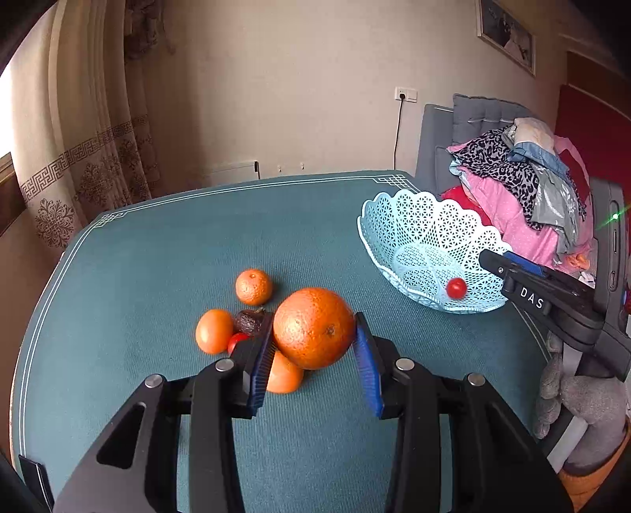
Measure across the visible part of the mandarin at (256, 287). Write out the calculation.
Actual size ≈ 4.0 cm
Edges: (235, 287), (273, 287)
Size in the image = 273 - 235 = 38 px
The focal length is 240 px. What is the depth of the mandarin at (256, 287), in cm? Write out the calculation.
Distance from the camera = focal length · actual size / size in the image = 240 · 4.0 / 38 = 25.3 cm
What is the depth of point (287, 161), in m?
1.374
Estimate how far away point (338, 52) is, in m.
0.993
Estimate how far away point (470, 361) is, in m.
0.197
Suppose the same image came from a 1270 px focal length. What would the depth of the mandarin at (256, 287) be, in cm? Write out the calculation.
Distance from the camera = focal length · actual size / size in the image = 1270 · 4.0 / 38 = 133.7 cm
